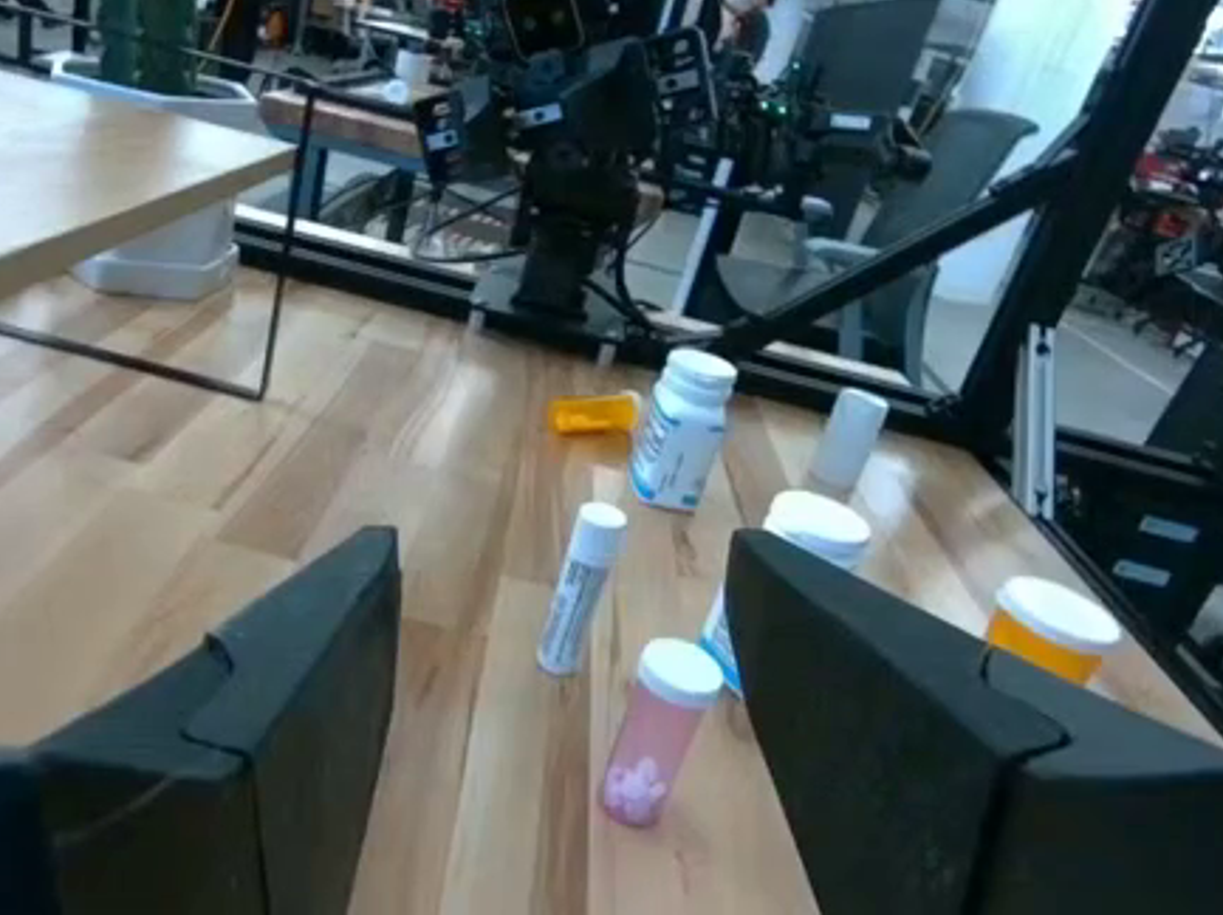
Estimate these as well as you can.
From this vantage point, how far off is the pink vial?
=> 283 mm or so.
How long is the white blue-labelled bottle at column 682, row 430?
=> close to 92 mm
Please determine how far apart the pink vial at column 676, row 687 and the white blue-labelled bottle at column 682, row 430 are.
=> Roughly 243 mm in a straight line.
Would a ruler show the white blue-labelled bottle at column 682, row 430 as wider than 21 mm? Return a boolean.
=> True
Along the viewing direction, how far away is the white blue-labelled bottle at column 682, row 430?
=> 509 mm.
